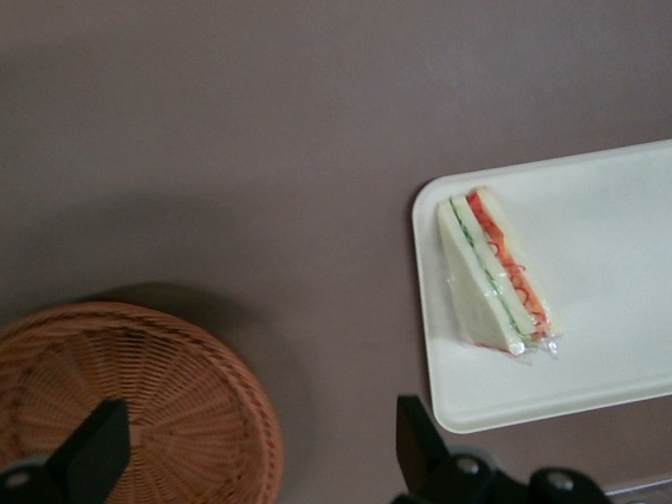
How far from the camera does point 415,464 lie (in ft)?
0.399

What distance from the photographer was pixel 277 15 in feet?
1.224

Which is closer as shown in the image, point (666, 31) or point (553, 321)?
point (553, 321)

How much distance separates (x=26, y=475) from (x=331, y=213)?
1.102 feet

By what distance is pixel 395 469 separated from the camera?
0.494 m

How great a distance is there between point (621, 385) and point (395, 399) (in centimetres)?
24.2

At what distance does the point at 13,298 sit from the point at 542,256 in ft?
1.628

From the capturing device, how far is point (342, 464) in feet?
1.597

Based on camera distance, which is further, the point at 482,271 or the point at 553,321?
the point at 482,271

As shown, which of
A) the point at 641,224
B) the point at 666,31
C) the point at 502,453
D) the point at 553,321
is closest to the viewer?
the point at 553,321

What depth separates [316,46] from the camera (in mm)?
382

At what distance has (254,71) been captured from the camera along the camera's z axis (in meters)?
0.382

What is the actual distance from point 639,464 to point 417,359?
0.295 m

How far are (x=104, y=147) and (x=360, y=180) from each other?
22.2 cm

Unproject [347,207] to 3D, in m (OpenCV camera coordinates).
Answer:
(0.010, -0.040, 0.419)

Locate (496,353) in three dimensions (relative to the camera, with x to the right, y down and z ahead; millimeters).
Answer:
(162, 102, 469)

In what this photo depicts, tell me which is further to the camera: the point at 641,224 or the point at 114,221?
the point at 641,224

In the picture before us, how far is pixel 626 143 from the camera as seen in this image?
16.86 inches

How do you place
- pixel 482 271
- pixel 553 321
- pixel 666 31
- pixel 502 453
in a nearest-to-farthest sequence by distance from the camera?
pixel 553 321 < pixel 482 271 < pixel 666 31 < pixel 502 453

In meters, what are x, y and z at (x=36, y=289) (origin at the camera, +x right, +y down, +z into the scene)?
(-0.273, 0.034, 0.408)

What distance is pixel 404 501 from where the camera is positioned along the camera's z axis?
3.40 inches

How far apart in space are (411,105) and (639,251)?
27.0cm

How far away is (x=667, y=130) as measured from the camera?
429 millimetres
